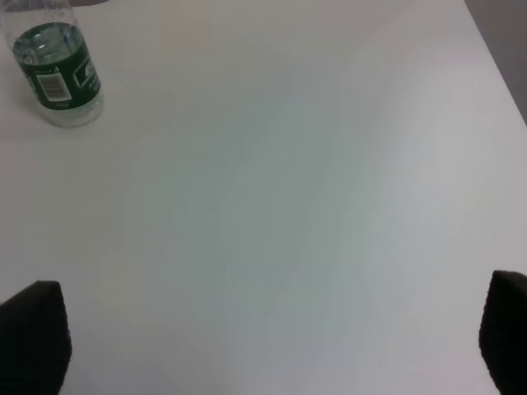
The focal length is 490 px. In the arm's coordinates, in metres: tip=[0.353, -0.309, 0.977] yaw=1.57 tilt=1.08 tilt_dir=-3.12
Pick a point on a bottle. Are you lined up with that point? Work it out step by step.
Bottle: pixel (41, 30)
Spot straight below the gripper: below the picture
Offset right in the picture ~ -0.177 m
Offset up in the picture ~ 0.293 m
Picture right, in the arm's axes = (cos(yaw), sin(yaw)) = (cos(1.57), sin(1.57)) = (0.001, 1.000)
Picture up, in the arm's axes = (-sin(yaw), cos(yaw)) = (-1.000, 0.001)
Move = offset right * picture right + offset up * picture up = -0.177 * (0.001, 1.000) + 0.293 * (-1.000, 0.001) = (-0.293, -0.177) m
New position = tip + move = (0.353, -0.309) + (-0.293, -0.177) = (0.060, -0.486) m
Length of the move = sqrt((-0.293)**2 + (-0.177)**2) = 0.342 m
Lined up (within 0.02 m)? 0.342 >= 0.02, so no
